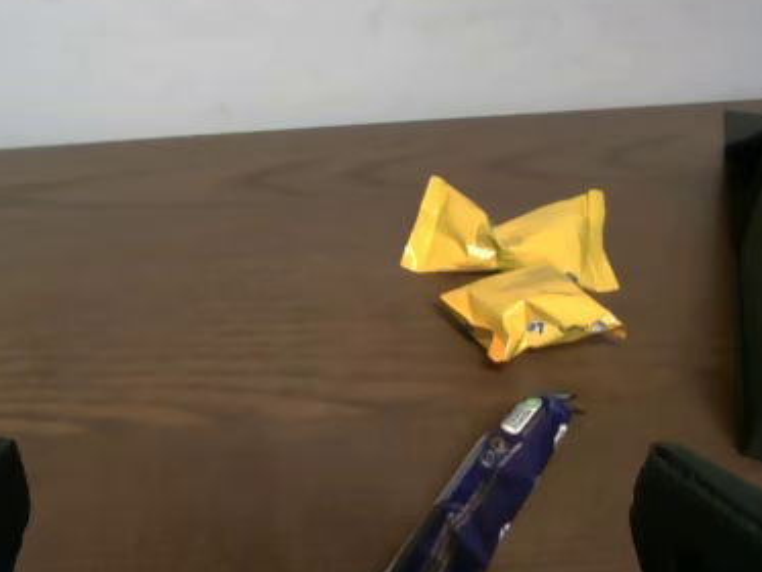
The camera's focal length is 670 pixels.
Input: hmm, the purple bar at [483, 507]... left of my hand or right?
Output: right
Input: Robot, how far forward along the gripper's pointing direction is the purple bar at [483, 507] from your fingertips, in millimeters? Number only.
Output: 96
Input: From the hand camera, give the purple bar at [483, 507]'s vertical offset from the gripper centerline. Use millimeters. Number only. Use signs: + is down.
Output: 113
